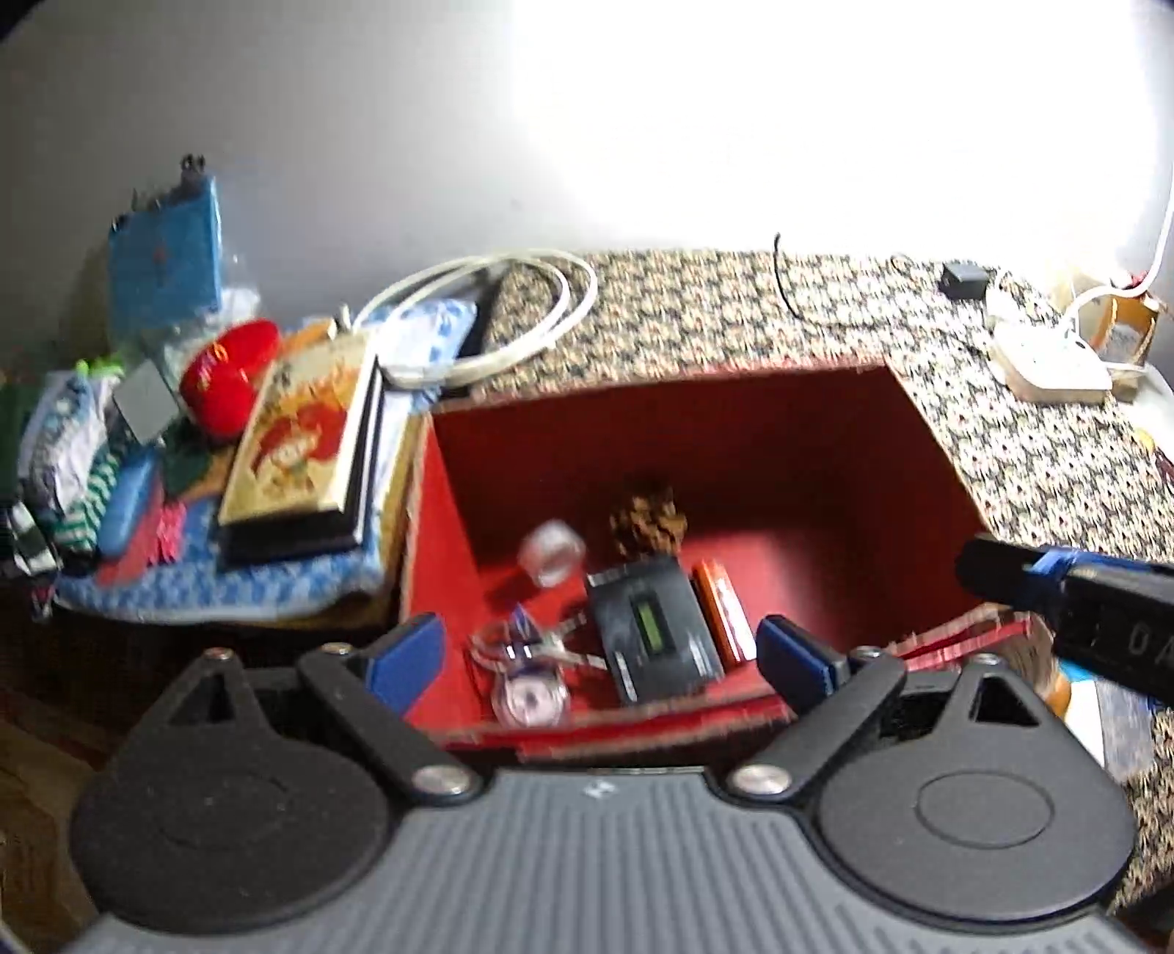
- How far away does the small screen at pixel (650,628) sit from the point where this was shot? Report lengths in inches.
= 12.4
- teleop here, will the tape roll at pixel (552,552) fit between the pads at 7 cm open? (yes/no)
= yes
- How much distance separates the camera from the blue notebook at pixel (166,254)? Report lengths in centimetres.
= 48.7
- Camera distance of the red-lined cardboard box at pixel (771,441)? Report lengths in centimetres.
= 34.4
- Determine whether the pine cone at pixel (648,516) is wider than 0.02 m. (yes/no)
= yes
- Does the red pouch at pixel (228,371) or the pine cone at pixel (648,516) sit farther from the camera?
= red pouch
